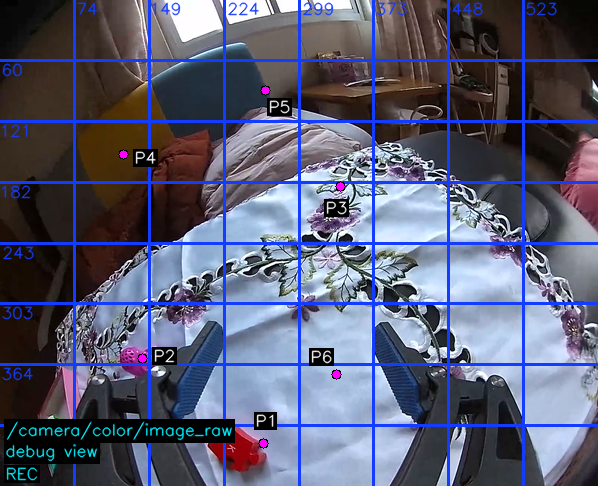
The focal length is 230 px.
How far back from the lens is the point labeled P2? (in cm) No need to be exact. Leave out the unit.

19

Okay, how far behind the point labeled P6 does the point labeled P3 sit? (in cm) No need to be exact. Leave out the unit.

15

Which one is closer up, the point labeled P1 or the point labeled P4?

point labeled P1

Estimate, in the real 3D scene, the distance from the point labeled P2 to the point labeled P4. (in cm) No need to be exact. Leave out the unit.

77

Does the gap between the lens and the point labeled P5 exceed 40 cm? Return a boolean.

true

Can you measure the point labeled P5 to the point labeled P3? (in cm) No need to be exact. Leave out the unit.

66

